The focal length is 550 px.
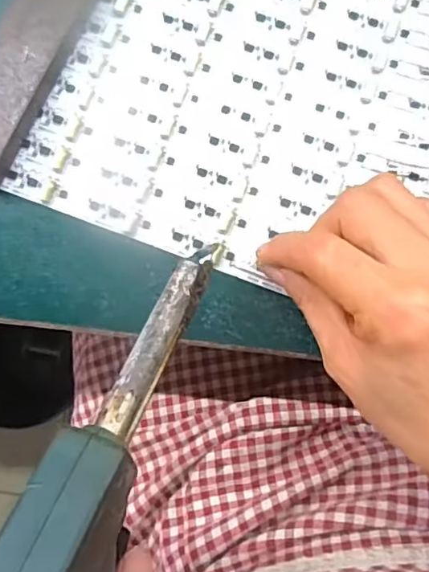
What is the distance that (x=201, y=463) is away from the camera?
14.57 inches

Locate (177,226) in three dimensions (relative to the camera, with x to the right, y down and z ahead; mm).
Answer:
(-19, -31, 284)

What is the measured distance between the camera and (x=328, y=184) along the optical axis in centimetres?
28.6

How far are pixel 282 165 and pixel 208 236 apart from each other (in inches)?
2.10

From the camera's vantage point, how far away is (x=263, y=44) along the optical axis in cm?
28.5

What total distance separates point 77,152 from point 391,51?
175mm

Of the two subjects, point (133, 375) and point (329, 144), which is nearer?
point (133, 375)

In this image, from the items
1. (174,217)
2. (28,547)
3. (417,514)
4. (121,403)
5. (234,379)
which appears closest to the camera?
(28,547)

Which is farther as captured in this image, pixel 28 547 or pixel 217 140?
pixel 217 140

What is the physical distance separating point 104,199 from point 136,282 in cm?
4.6

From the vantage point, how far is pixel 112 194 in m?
0.284

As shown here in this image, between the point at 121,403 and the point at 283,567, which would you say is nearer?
the point at 121,403

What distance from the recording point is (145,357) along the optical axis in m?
0.217

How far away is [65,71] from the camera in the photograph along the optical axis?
284 mm

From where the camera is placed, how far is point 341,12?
0.286 m

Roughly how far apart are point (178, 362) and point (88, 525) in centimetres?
22.0

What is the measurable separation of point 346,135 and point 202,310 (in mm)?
119

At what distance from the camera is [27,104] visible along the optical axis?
26.8 centimetres

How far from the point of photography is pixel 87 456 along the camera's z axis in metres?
0.188

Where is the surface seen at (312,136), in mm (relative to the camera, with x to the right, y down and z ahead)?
(51, -79, 286)

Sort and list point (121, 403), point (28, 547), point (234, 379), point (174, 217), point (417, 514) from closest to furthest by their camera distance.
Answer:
point (28, 547)
point (121, 403)
point (174, 217)
point (417, 514)
point (234, 379)

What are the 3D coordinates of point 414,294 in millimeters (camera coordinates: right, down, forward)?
(70, 2, 196)
